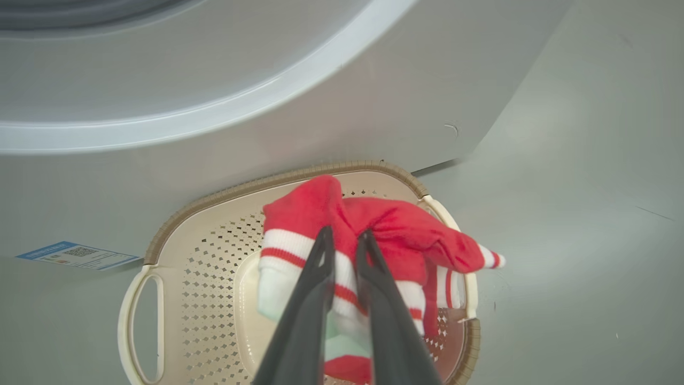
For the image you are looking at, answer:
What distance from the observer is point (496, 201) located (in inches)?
16.98

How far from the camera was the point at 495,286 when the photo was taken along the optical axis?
37.9cm

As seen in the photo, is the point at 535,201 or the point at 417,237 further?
the point at 535,201

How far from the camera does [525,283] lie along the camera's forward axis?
39.0 cm

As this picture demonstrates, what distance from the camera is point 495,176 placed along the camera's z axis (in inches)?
17.63

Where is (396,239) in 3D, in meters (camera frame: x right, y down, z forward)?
(0.024, 0.015, 0.114)

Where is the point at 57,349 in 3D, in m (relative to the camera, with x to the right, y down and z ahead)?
(-0.314, 0.159, 0.265)

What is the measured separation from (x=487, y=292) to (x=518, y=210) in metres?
0.157

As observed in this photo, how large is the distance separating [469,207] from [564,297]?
200mm

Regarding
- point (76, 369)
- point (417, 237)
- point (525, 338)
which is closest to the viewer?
point (417, 237)

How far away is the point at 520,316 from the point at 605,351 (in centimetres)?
15.5

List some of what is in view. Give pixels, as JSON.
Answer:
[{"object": "basket", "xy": [177, 278]}, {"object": "blue label", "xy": [75, 255]}]

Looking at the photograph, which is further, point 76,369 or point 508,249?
point 508,249

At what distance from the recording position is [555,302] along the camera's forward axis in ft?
1.272

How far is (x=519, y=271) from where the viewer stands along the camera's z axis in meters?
0.395

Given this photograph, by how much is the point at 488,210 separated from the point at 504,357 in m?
0.214

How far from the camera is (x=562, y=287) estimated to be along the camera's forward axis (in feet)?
1.309

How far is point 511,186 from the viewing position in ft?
1.465
